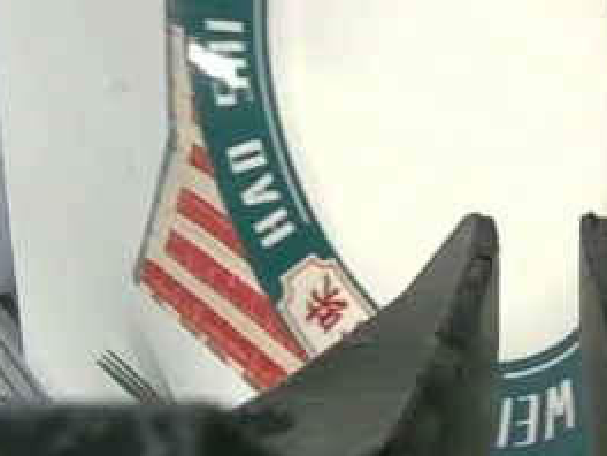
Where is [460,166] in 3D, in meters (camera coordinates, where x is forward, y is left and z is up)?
(0.258, -0.041, 0.016)

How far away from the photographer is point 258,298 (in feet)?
1.242

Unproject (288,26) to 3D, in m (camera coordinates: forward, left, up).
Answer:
(0.308, 0.004, 0.061)

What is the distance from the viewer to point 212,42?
0.326m

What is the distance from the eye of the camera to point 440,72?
25.4 cm

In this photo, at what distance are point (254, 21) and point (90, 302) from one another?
0.898 ft

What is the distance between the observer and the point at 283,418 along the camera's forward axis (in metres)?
0.079

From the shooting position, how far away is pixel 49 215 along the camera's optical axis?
0.575 meters

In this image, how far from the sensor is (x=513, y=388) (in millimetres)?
254

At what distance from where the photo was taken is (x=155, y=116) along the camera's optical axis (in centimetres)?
42.5

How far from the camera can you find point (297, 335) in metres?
0.321

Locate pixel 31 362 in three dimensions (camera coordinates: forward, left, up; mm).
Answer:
(679, 160, -80)

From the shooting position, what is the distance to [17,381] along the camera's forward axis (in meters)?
0.732
